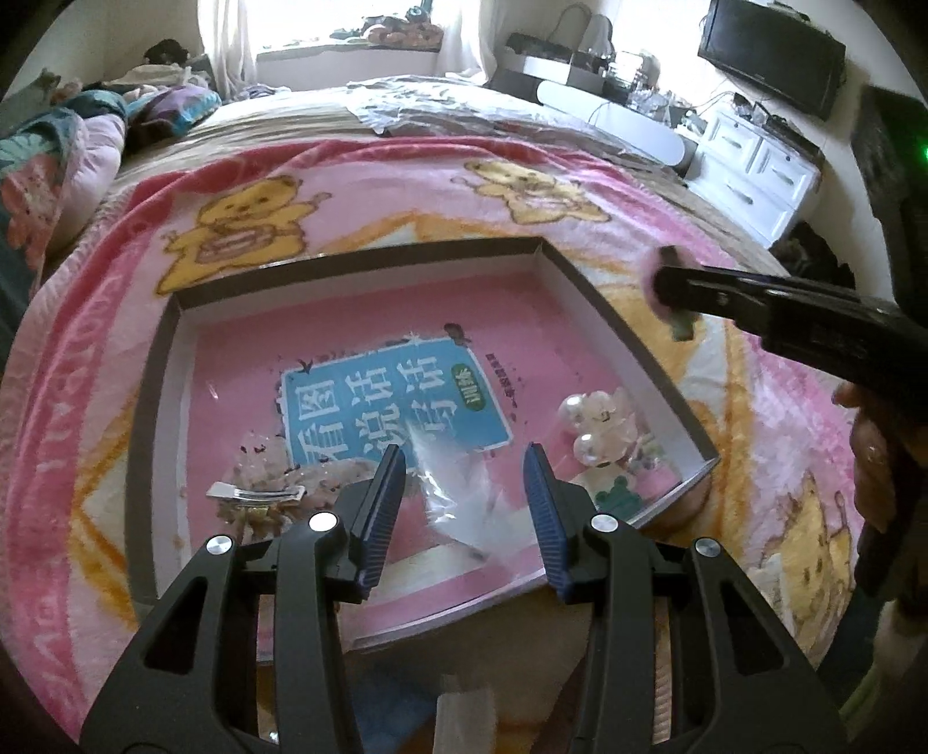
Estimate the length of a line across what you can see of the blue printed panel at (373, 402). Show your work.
Real size ≈ 12.5 cm
Edge pixels: (281, 411), (490, 391)
Size in the image = √((490 - 281)² + (411 - 391)²) = 210 px
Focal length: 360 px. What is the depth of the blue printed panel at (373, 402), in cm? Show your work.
Depth = focal length × real size / size in the image = 360 × 12.5 / 210 = 21.4 cm
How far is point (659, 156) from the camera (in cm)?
127.2
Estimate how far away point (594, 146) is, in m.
0.689
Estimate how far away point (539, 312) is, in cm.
27.4
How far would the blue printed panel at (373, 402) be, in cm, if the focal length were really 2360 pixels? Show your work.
Depth = focal length × real size / size in the image = 2360 × 12.5 / 210 = 140.5 cm
